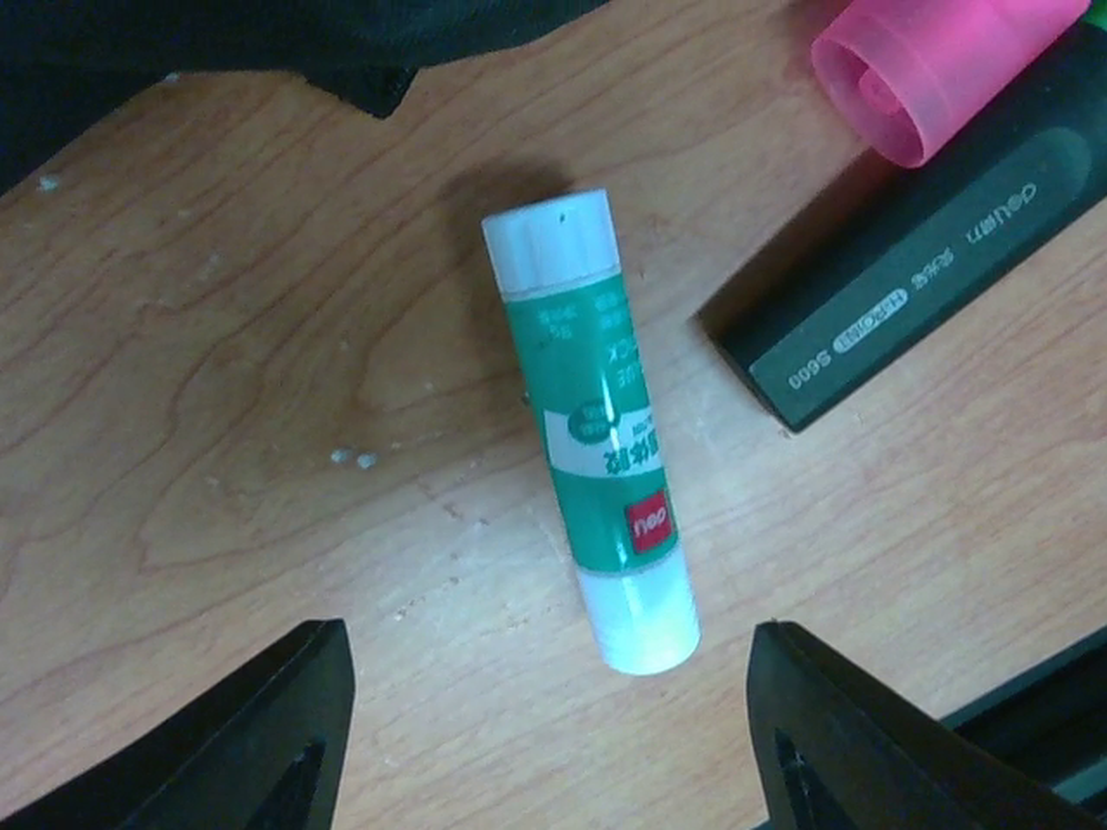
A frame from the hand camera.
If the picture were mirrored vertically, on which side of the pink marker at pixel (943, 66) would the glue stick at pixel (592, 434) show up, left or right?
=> left
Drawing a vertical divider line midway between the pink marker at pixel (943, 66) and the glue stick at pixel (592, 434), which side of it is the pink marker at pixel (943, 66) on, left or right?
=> right
